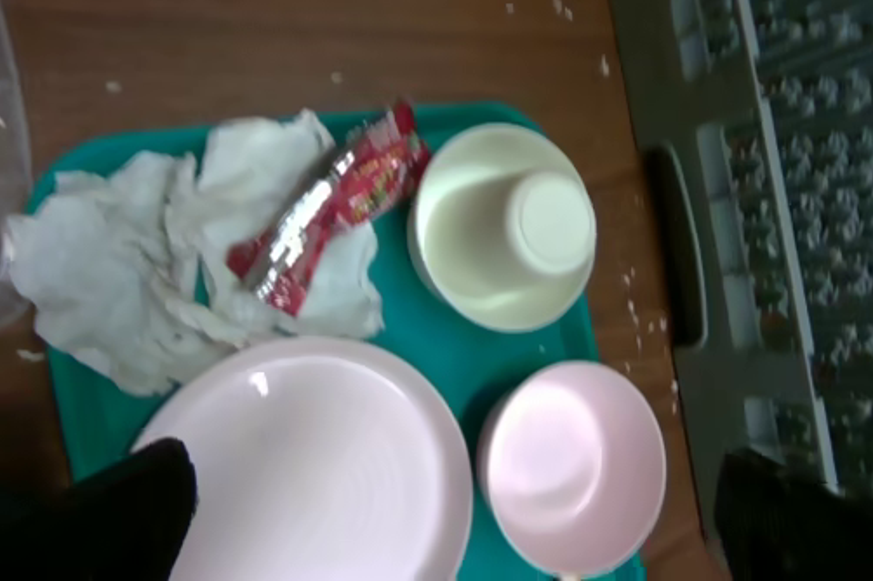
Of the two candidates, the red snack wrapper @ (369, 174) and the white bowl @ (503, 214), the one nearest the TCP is the white bowl.
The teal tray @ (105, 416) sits 9.9 in from the gripper's fingertips.
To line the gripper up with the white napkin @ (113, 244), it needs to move 6.3 in left.
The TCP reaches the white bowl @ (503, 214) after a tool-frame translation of 0.9 in right, 1.1 in down and 7.9 in forward.
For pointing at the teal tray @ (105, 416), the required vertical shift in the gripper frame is down.
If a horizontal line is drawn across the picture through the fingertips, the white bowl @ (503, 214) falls above it.
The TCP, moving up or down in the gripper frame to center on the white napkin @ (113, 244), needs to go 1.3 in down.
